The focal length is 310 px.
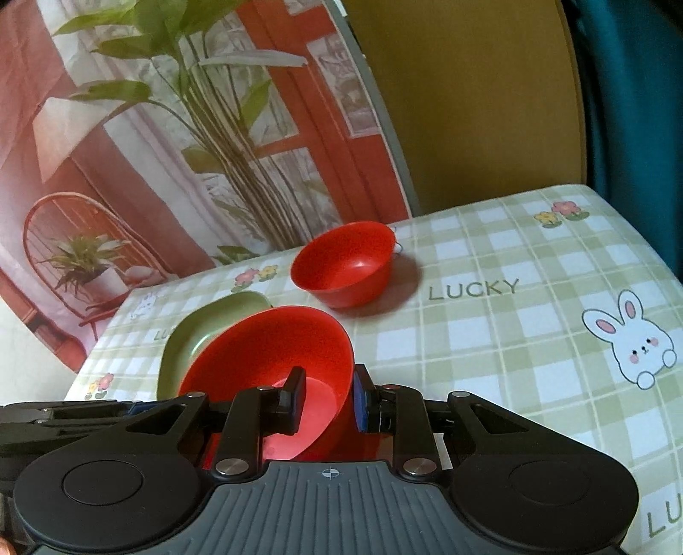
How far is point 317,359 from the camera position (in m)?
0.196

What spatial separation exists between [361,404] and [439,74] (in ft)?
1.428

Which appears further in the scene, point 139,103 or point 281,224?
point 281,224

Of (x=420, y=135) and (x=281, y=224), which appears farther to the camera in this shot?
(x=281, y=224)

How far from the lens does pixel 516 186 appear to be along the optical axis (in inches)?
16.29

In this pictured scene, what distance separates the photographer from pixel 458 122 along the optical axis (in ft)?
1.238

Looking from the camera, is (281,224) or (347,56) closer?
(347,56)

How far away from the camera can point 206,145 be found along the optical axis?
424 millimetres

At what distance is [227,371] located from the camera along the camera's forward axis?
200 mm

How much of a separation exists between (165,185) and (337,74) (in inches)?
13.29

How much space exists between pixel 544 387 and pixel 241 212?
0.497 m

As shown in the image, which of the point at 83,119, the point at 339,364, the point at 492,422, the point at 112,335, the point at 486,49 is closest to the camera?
the point at 492,422

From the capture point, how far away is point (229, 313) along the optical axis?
352 mm

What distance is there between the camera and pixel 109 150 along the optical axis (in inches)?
16.14

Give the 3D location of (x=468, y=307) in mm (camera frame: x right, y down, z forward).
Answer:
(132, 9, 278)

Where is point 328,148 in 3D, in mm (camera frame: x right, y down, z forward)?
(3, -210, 413)

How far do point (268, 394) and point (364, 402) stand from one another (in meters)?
0.032

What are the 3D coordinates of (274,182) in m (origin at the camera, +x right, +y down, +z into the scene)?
(-0.081, -0.179, 0.467)

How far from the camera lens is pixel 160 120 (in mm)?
387

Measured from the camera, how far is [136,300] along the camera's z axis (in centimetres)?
62.2

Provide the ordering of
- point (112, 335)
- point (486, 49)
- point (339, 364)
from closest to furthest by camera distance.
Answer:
point (339, 364) < point (486, 49) < point (112, 335)

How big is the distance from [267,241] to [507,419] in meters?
0.537

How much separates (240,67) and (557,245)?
448mm
